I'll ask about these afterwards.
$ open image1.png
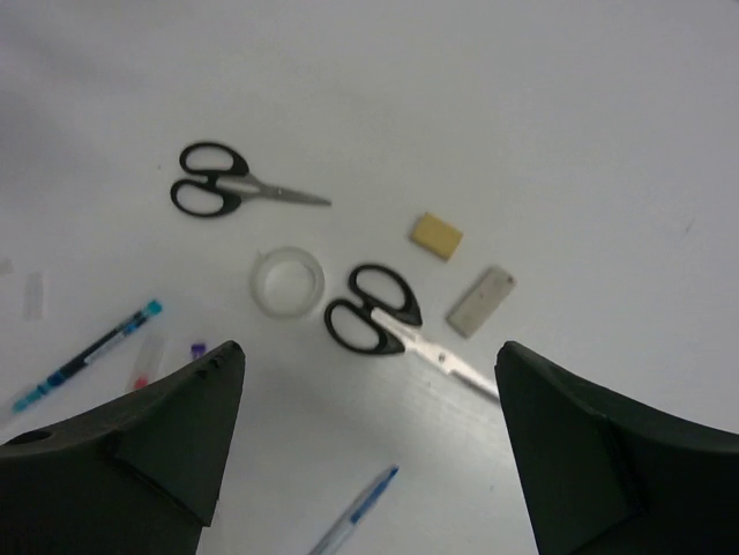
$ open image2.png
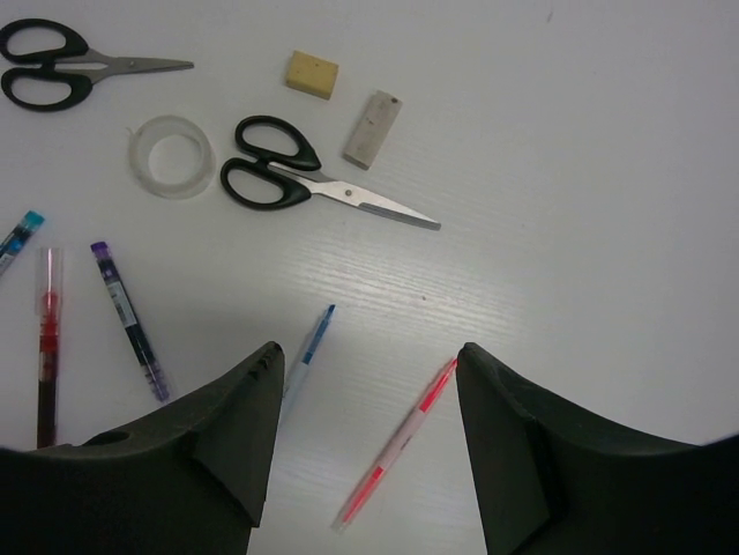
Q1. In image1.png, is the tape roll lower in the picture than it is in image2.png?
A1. yes

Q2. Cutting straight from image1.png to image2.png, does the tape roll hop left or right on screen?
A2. left

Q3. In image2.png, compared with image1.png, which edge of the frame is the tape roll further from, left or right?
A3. right

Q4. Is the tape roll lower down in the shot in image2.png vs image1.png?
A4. no

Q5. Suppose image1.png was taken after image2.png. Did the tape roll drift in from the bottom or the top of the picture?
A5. the top

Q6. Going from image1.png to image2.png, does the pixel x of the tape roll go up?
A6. no

